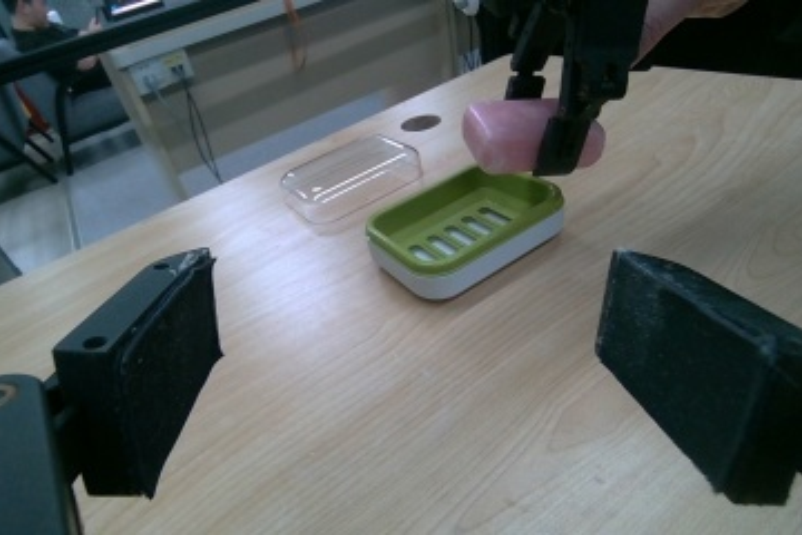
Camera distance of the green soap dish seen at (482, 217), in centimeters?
36.8 centimeters, roughly.
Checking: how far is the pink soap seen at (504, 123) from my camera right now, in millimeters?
292 millimeters.
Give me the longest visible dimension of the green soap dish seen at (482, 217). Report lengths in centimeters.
close to 13.5 centimeters
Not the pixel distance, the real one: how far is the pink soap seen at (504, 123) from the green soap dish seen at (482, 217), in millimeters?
Around 91 millimeters.
